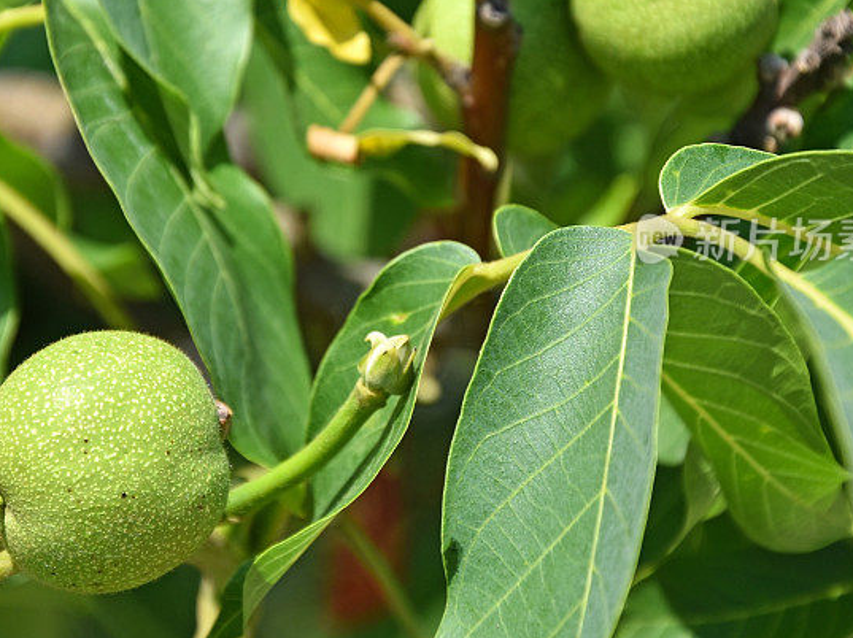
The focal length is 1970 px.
What distance separates the green leaf near (194,243) from the camera? No need to be exact. Answer in a sentence.
Answer:
It's roughly 364 millimeters from the lens.
The green stem near (308,453) width? No need to be exact. Tell me briefly.
Answer:
Somewhere near 4 millimeters.
Which is farther out, the sunlit leaf near (553,453) or the brown woody branch near (796,83)? Tell me briefly.
Answer:
Probably the brown woody branch.
The green stem near (308,453) is how far from the camera? No need to be exact. Tell me briefly.
Answer:
326 millimeters or so.
